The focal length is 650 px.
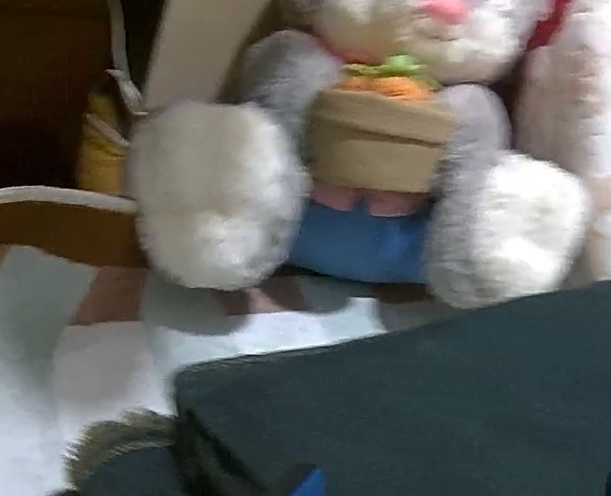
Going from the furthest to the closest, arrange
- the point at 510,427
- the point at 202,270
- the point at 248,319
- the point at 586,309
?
the point at 248,319, the point at 202,270, the point at 586,309, the point at 510,427

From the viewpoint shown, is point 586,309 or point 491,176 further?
point 491,176

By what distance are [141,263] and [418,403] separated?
10.18 inches

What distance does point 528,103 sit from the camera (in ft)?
1.707

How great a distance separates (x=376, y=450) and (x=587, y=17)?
428 millimetres

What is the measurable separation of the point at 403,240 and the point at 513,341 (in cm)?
25.2

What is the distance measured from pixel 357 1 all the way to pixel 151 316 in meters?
0.250

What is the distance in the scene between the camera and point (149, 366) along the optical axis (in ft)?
1.329

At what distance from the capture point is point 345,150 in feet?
1.303

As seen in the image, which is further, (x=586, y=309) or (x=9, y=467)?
(x=9, y=467)

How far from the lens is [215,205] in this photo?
37.3 centimetres

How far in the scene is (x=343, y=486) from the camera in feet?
0.569

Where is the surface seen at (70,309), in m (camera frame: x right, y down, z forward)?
(-0.143, 0.033, 0.376)

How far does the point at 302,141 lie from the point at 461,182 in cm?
11.0

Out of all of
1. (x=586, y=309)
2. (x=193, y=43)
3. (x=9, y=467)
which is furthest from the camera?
(x=193, y=43)

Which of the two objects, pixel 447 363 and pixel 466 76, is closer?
pixel 447 363

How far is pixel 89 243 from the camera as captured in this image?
14.36 inches

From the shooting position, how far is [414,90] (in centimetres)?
40.0

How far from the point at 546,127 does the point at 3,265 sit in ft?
1.345

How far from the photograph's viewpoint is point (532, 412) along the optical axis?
201 mm

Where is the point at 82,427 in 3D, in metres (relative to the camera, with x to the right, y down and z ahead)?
(-0.132, 0.097, 0.353)

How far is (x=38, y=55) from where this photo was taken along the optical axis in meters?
0.301

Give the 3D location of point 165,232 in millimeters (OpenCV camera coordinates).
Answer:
(-83, -10, 382)
